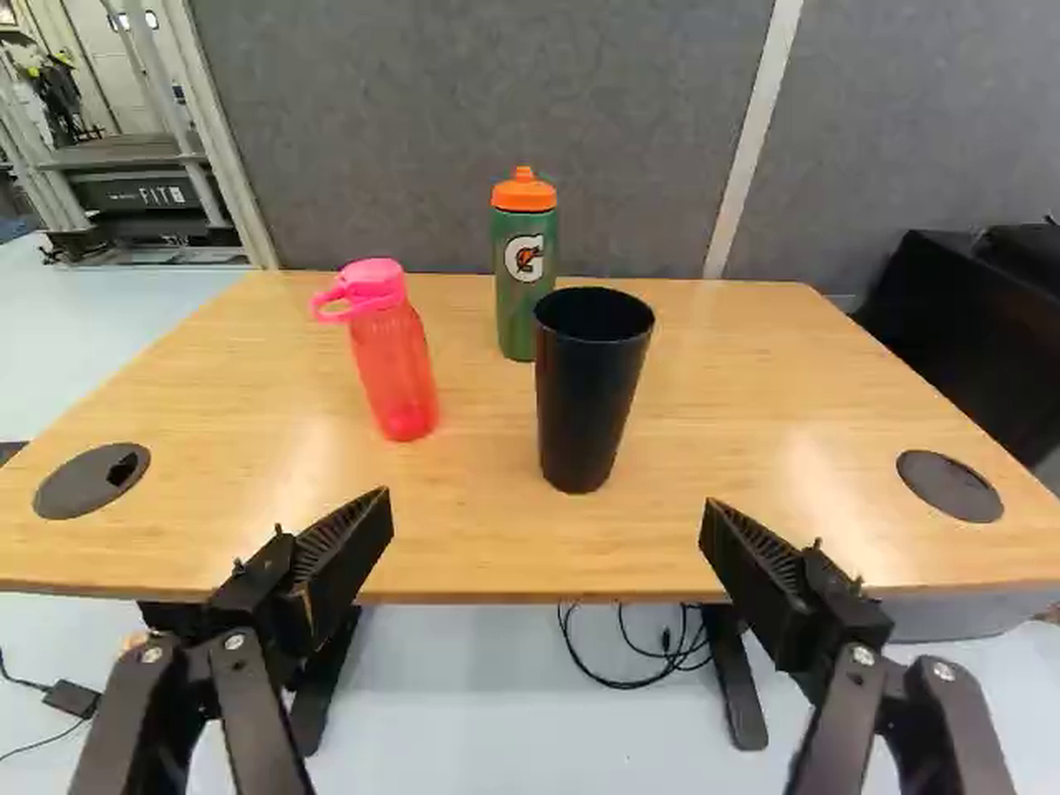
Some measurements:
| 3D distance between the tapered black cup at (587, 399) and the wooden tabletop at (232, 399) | 0.435 m |
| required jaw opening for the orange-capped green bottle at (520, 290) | 0.073 m |
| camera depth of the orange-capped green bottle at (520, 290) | 0.469 m |
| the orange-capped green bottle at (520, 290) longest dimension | 0.224 m |
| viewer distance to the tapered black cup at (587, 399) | 0.292 m |
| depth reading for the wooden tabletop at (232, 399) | 0.463 m |
